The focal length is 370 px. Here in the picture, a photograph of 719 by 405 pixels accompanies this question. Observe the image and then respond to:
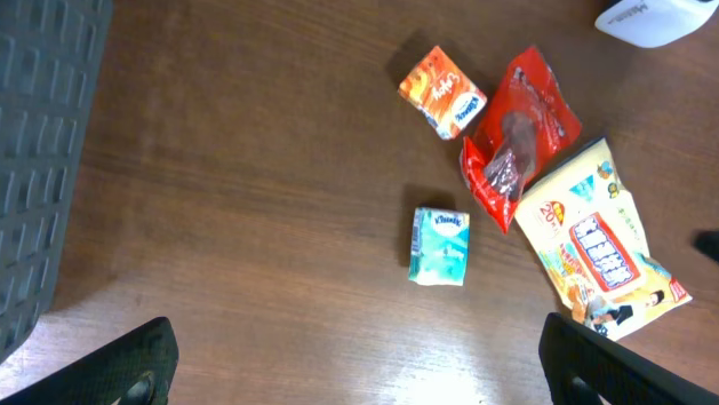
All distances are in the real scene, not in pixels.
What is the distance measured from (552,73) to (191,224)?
0.391 meters

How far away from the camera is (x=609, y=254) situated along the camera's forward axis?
1.310 ft

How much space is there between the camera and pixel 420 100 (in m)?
0.353

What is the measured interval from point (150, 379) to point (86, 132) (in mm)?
324

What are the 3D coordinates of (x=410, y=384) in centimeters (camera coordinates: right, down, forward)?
(5.7, 20.2, 40.9)

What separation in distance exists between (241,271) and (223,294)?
0.093 feet

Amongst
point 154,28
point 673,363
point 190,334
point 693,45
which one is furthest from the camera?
point 673,363

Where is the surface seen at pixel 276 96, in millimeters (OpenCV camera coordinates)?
(-79, -100, 353)

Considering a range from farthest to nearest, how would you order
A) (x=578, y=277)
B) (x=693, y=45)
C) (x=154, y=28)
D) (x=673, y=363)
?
(x=673, y=363), (x=693, y=45), (x=578, y=277), (x=154, y=28)

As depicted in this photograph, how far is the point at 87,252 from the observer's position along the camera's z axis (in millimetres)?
335

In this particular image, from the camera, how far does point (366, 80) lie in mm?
368

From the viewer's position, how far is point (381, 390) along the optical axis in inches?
15.88

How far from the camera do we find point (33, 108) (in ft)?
0.778

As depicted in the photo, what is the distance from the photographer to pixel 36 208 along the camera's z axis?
26.9 centimetres

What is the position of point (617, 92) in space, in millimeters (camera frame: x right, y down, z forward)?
(297, -127, 422)

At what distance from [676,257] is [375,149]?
16.18 inches

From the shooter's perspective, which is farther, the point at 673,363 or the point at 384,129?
the point at 673,363

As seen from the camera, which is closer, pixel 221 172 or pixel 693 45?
pixel 221 172

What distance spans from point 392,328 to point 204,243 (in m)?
0.213

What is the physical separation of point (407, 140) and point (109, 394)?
0.341m

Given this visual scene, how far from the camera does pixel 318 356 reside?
0.386m

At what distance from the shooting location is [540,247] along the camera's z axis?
1.309 feet

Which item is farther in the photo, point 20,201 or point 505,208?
point 505,208
